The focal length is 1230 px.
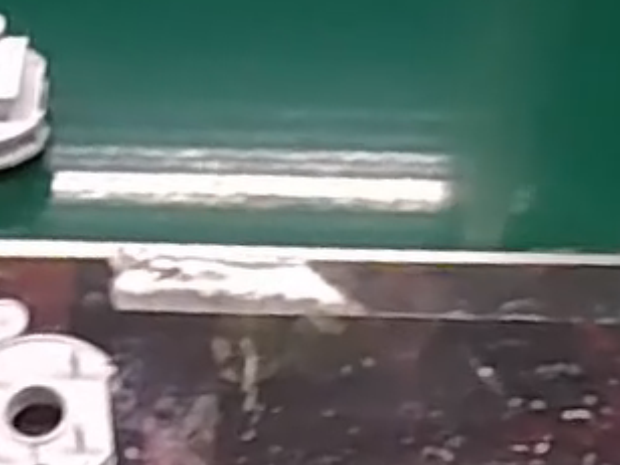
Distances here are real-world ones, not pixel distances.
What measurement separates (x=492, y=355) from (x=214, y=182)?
0.509ft

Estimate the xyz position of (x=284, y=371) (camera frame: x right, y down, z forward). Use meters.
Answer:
(-0.011, 0.059, 0.524)

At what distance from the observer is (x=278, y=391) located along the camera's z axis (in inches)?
20.40

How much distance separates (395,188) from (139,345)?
149 mm

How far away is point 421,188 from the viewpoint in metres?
0.59

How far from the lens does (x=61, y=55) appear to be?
1155mm

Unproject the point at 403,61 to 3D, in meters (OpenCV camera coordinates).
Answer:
(0.079, -0.147, 1.099)

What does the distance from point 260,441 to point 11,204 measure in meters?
0.19

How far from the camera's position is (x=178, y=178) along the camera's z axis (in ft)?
1.95

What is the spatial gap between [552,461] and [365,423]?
0.245 feet

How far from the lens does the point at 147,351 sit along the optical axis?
1.720 ft

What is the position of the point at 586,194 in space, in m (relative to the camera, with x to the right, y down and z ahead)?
(0.221, -0.030, 1.044)

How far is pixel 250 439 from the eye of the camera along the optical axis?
503 mm

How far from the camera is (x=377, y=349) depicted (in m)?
0.53

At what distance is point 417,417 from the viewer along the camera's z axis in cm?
51.3

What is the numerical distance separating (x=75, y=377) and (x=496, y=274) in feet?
0.64

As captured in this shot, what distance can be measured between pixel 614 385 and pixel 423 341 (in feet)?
0.26

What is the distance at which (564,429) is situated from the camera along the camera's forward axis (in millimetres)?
515
